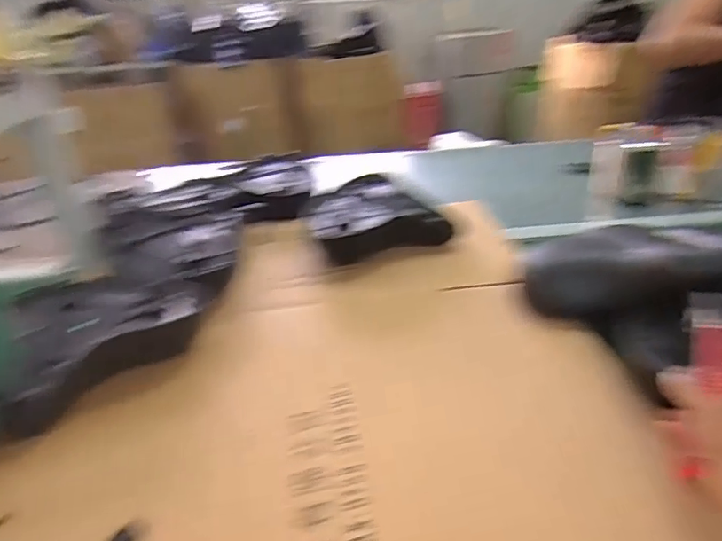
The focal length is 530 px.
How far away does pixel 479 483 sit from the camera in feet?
2.14

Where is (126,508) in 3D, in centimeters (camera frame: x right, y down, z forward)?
(-21.6, 22.0, 48.4)

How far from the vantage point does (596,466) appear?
567mm

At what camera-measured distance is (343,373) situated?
0.76m

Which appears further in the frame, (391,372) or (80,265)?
(80,265)

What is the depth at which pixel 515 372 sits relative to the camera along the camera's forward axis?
2.149 ft

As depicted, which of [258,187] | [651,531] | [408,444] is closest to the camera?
[651,531]

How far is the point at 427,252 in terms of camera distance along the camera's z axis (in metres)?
0.92

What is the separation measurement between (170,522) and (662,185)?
108.8cm

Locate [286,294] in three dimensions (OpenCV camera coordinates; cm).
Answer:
(-11.3, 3.7, 79.9)

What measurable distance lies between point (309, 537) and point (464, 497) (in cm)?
29.4

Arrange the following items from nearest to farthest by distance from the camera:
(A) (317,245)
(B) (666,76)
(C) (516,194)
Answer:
(A) (317,245), (B) (666,76), (C) (516,194)

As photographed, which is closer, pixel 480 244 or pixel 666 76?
pixel 480 244

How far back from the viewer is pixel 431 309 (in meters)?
0.74

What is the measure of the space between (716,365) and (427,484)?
14.56 inches

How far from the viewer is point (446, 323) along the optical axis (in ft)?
2.38

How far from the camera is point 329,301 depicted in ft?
2.61

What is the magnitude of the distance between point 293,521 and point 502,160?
2.05 m

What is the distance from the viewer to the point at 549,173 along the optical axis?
2.06 m

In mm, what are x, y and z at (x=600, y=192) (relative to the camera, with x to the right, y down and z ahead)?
(480, -157, 1050)

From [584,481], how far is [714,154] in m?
0.76

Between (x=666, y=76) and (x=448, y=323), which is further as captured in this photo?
(x=666, y=76)

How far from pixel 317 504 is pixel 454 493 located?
0.27m
